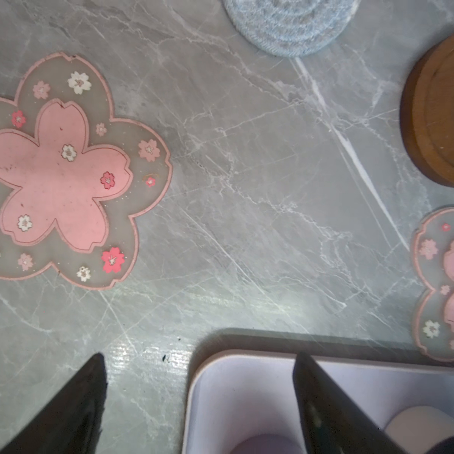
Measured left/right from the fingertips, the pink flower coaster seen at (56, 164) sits 3.9 inches left.
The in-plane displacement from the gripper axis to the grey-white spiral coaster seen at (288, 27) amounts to 2.6 inches right and 4.9 inches up.
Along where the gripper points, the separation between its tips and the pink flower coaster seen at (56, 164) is 4.7 inches.
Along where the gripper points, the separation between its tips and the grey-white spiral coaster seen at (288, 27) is 6.3 inches.
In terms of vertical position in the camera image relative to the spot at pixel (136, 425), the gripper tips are further up.
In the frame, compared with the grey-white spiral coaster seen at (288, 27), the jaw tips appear lower.
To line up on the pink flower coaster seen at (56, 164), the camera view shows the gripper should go up.
